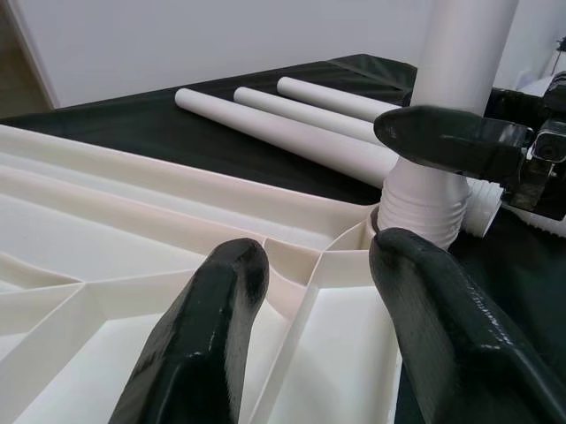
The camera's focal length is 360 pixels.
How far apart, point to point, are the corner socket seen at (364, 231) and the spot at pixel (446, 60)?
About 0.112 m.
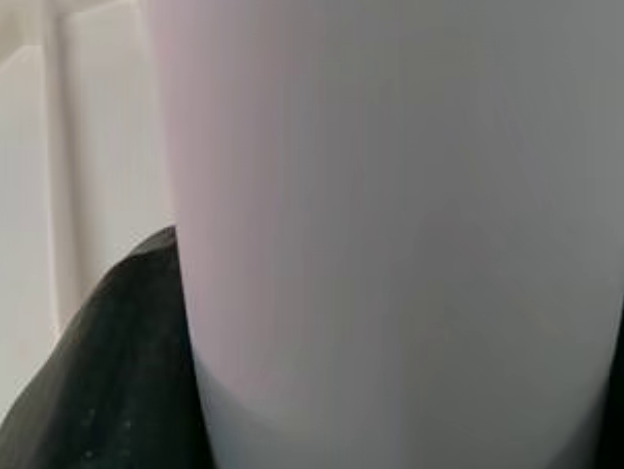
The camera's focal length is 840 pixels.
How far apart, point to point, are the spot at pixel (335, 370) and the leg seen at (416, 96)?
About 0.020 m.
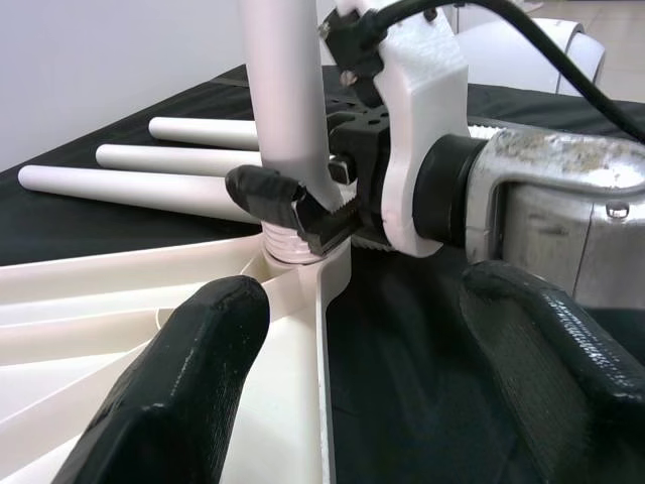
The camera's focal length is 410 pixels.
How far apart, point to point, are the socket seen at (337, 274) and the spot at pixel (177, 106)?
About 0.459 m.
